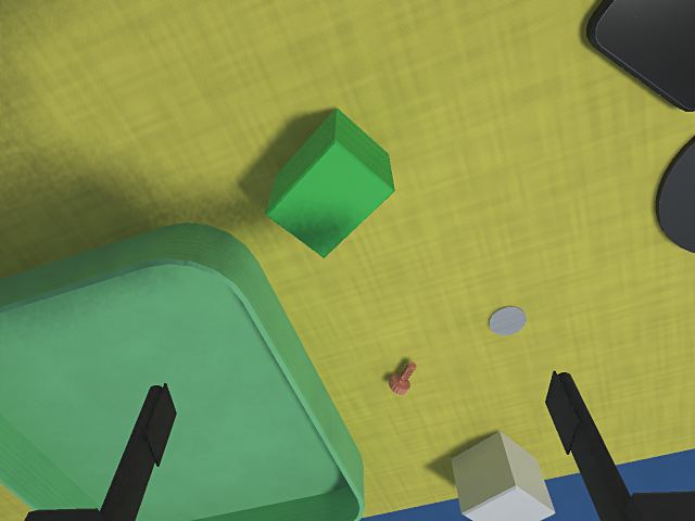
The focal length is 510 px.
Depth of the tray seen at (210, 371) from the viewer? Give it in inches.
14.1
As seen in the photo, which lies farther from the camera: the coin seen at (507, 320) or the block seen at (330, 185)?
coin
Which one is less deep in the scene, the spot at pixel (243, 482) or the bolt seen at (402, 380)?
bolt seen at (402, 380)
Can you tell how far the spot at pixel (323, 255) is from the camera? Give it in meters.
0.253
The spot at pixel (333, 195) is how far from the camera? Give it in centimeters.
23.5
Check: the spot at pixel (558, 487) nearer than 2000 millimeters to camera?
yep
